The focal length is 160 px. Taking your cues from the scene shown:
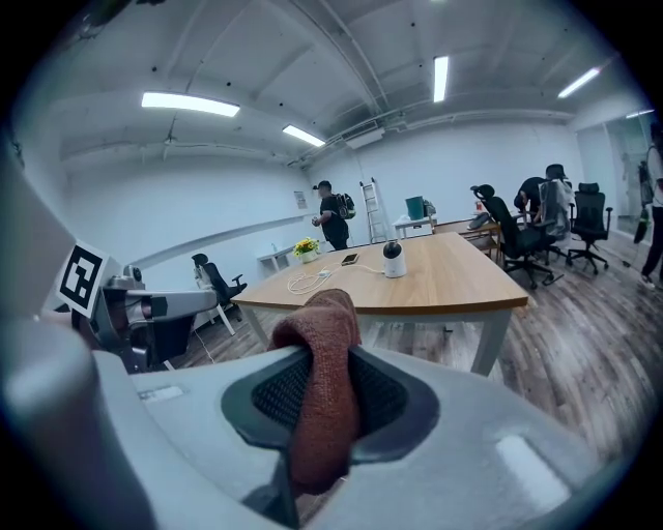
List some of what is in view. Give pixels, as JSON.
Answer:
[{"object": "brown cloth", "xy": [323, 383]}]

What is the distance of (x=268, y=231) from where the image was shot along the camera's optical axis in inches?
136.87

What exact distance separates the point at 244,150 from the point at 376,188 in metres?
3.408

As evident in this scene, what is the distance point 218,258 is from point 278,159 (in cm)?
302.8

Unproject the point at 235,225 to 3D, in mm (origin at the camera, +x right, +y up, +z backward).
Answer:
(-1956, 828, -2791)

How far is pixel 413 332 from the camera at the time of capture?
3.780 feet

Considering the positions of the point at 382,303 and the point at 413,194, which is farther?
the point at 413,194

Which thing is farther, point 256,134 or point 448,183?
point 448,183

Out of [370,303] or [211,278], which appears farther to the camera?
[211,278]

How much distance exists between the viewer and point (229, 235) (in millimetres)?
2703

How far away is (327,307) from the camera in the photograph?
0.110 meters

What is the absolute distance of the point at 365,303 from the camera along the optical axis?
0.409 m

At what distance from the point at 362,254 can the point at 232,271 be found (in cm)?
278.0

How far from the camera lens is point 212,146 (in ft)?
6.573

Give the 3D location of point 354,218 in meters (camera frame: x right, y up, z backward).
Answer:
(0.655, 1.434, -4.585)

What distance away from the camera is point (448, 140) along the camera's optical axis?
2.652m

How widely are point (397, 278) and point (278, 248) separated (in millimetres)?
3569

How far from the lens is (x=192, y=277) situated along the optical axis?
2100 mm
